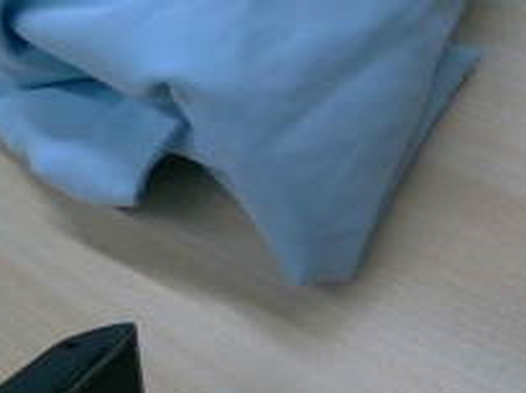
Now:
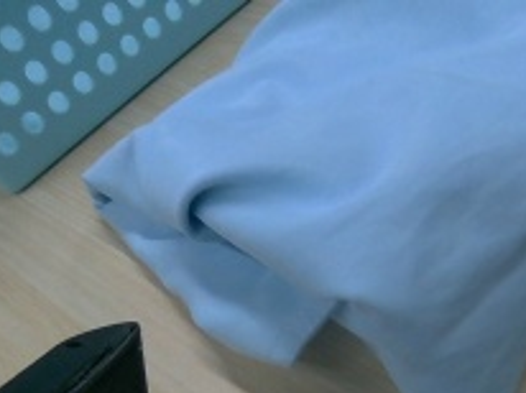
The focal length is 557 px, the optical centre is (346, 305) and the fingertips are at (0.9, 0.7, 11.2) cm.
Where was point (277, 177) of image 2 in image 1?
out of view
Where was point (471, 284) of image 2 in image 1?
[311, 76]
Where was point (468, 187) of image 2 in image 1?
out of view
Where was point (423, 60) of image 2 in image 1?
out of view
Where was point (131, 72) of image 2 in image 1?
out of view
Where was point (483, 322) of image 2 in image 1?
[328, 122]
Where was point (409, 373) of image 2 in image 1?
[245, 177]
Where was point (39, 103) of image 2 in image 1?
out of view
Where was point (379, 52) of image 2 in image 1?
out of view
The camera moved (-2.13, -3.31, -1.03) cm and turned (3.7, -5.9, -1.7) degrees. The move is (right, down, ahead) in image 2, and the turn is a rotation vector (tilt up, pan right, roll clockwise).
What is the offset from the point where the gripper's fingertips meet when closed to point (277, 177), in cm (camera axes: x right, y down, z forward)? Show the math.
Match in image 1: out of view, so can't triangulate
Depth ≈ 13.6 cm
Right of the camera = (x - centre x) * depth / focal length = (277 - 346) * 13.6 / 557 = -1.7 cm
Down from the camera = (y - centre y) * depth / focal length = (177 - 305) * 13.6 / 557 = -3.1 cm
Offset = (right, down, depth) - fingertips = (-1.7, -3.1, 13.6) - (0.9, 0.7, 11.2) = (-2.6, -3.8, 2.4) cm
Is that point where the fingertips would close? no
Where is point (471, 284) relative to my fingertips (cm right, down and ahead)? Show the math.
Match in image 1: (311, 76)
Lens distortion: small
Corrected for the turn = (311, 76) rotated by (-3.7, 5.9, 1.7) degrees = (375, 117)
Shift in y = 117 - 284 = -167 px
Pixels from centre = 117 - 305 = -188 px
Depth = (focal length * move down - pixels from centre * move ahead) / shift = (557 * (-3.31) - (-188) * (-1.03)) / (-167) = (-1843.67 - 193.64) / (-167) = -2037.31 / (-167) = 12.2 cm
Right of the camera = (x - centre x) * depth / focal length = (471 - 346) * 12.2 / 557 = 2.7 cm
Down from the camera = (y - centre y) * depth / focal length = (284 - 305) * 12.2 / 557 = -0.5 cm
Offset = (right, down, depth) - fingertips = (2.7, -0.5, 12.2) - (0.9, 0.7, 11.2) = (1.8, -1.2, 1.0) cm
Is that point where the fingertips would close? maybe
